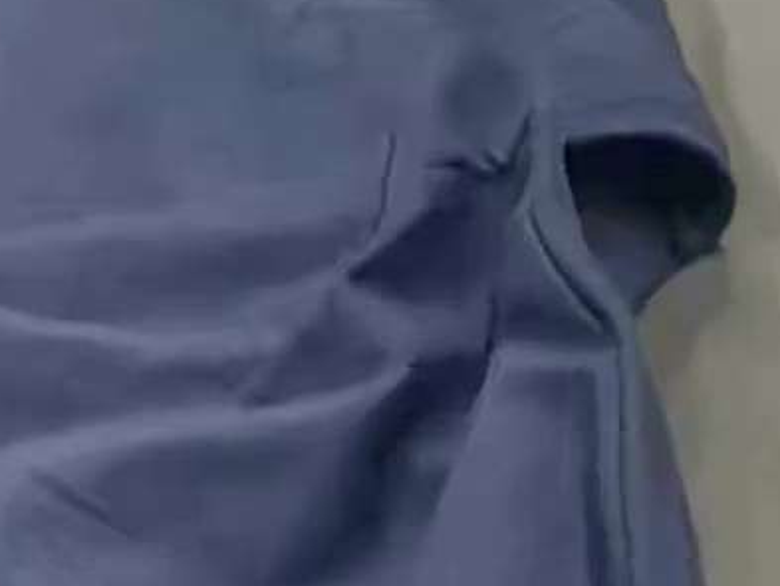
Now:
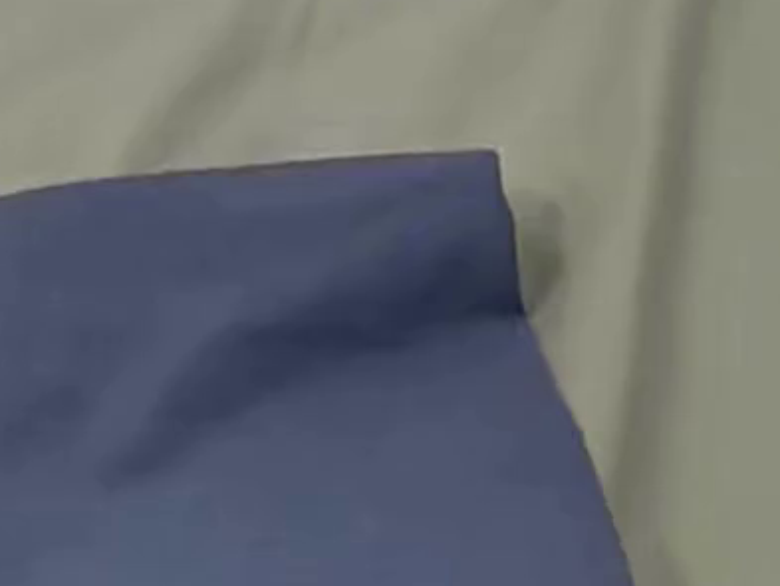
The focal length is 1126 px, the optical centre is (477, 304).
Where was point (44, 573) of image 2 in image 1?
[200, 140]
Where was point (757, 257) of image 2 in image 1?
out of view
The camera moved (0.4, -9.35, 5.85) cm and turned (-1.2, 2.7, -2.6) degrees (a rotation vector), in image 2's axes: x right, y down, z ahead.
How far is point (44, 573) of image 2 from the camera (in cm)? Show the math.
Match in image 1: (200, 140)
Lens distortion: too large to triangulate
Depth by eye ≈ 18.7 cm
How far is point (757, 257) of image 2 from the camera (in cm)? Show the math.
Match in image 1: out of view, so can't triangulate
Depth by eye ≈ 24.7 cm
